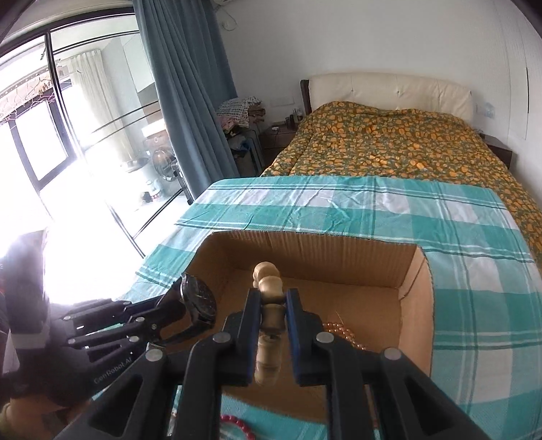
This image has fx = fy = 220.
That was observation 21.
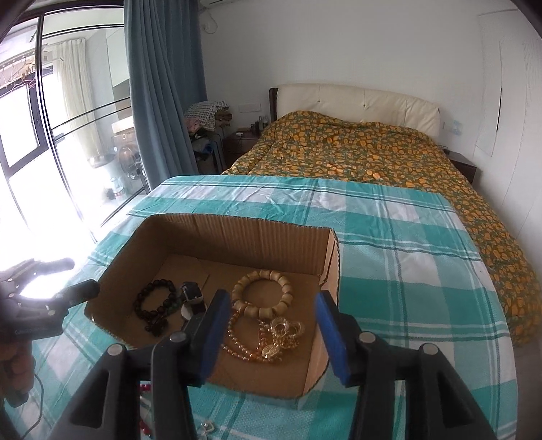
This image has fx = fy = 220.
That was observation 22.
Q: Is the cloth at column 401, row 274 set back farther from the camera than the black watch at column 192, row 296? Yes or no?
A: yes
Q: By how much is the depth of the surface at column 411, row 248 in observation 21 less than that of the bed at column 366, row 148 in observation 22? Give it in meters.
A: 1.38 m
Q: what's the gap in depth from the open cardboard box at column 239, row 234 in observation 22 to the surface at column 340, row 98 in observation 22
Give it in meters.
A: ~1.46 m
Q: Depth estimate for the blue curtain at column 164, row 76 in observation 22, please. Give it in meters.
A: ~1.36 m
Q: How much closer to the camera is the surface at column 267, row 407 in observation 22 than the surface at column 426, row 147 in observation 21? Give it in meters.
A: 1.06 m
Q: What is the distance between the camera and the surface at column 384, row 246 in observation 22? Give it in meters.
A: ~0.36 m
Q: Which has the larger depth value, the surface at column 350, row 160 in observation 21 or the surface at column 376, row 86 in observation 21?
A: the surface at column 376, row 86 in observation 21
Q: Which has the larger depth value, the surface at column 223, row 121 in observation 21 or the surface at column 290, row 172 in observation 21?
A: the surface at column 223, row 121 in observation 21
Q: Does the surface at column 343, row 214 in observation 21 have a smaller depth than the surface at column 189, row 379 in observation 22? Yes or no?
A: no
